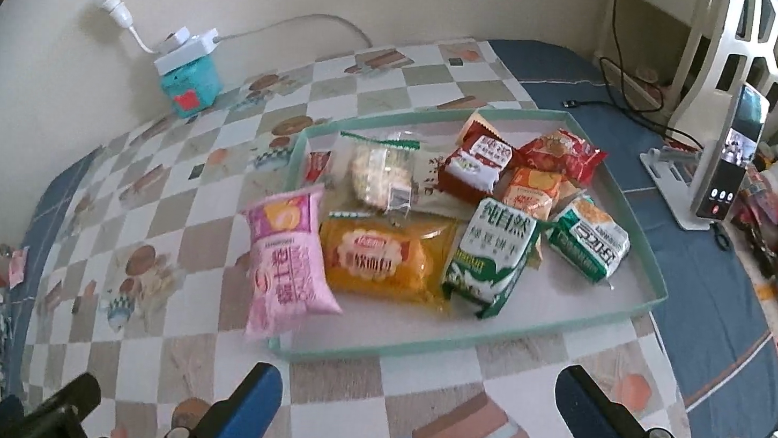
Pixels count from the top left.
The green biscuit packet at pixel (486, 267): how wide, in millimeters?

I'd estimate 44 millimeters.

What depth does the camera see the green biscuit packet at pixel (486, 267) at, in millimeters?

The depth is 204 millimeters.

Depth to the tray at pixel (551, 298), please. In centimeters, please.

Depth: 23.3 centimeters.

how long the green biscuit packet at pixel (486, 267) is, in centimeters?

6.5 centimeters.

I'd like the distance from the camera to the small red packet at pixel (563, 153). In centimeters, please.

Somewhere near 25.6 centimeters.

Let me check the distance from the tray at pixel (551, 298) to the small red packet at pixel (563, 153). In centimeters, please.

12.9 centimeters or so.

